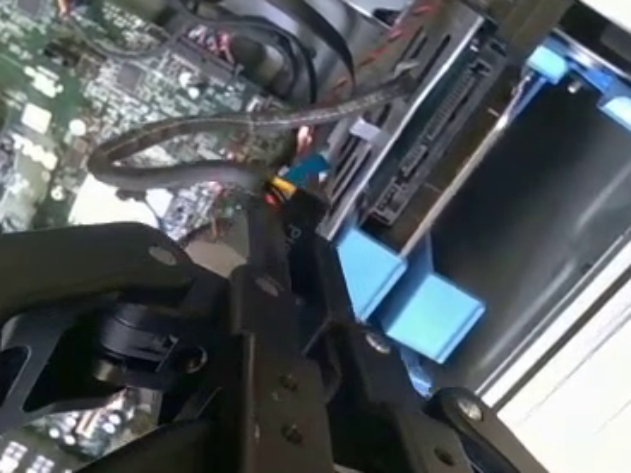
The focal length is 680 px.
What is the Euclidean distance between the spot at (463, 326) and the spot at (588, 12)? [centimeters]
9.6 cm
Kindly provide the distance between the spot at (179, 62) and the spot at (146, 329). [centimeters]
25.1 cm
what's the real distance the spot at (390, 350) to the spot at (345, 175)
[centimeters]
12.9 cm
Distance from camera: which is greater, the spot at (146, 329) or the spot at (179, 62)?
the spot at (179, 62)
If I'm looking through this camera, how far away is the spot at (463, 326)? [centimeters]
21.9 cm
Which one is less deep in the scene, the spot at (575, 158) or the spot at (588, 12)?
the spot at (588, 12)
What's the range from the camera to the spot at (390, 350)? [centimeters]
12.5 cm
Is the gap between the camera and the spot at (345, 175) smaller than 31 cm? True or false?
true
